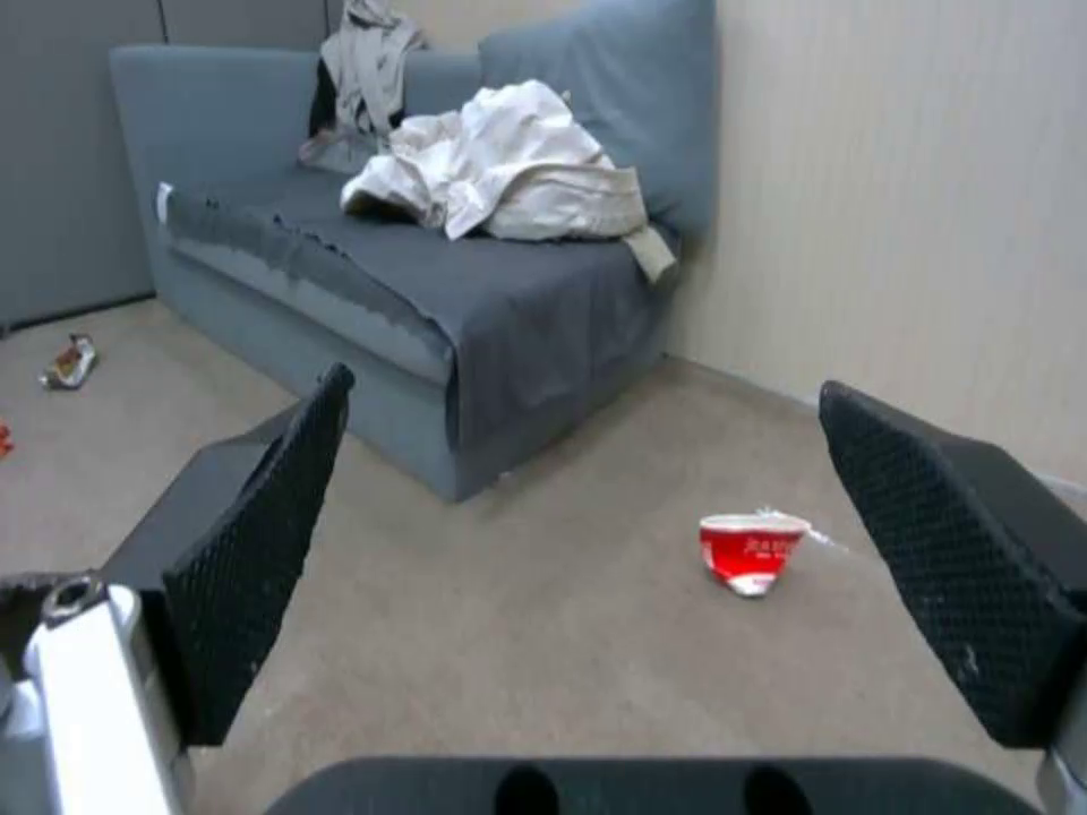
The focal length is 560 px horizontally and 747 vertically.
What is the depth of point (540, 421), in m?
1.07
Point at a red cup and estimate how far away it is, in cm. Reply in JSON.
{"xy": [745, 547], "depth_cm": 79.3}
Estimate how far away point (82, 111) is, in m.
1.53
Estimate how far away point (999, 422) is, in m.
1.07
